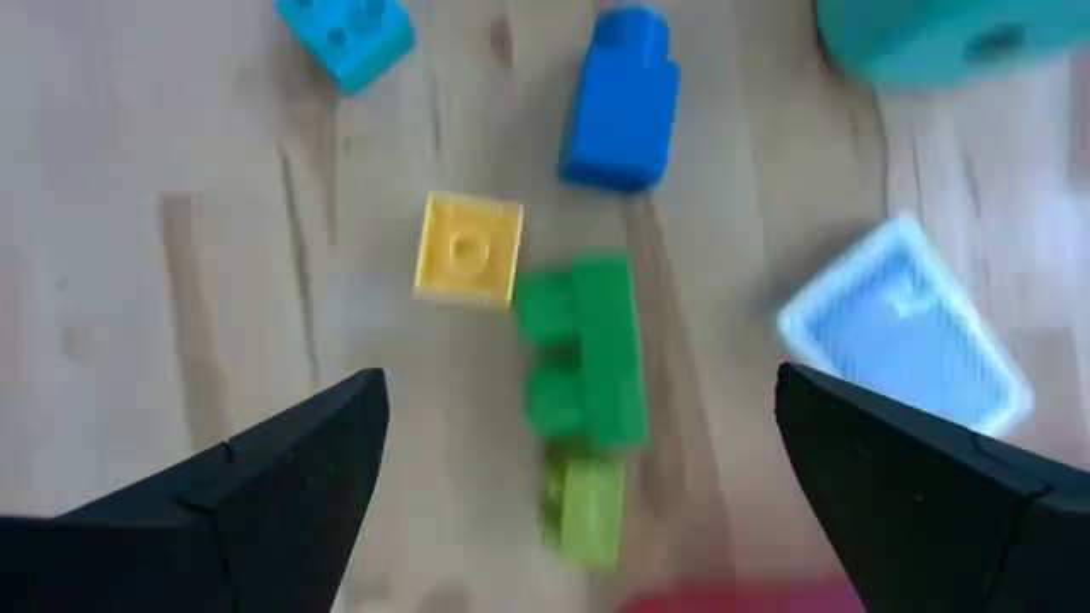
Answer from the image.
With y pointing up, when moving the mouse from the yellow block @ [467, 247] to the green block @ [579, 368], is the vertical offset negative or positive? negative
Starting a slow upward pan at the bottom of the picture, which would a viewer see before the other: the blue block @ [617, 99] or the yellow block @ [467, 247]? the yellow block
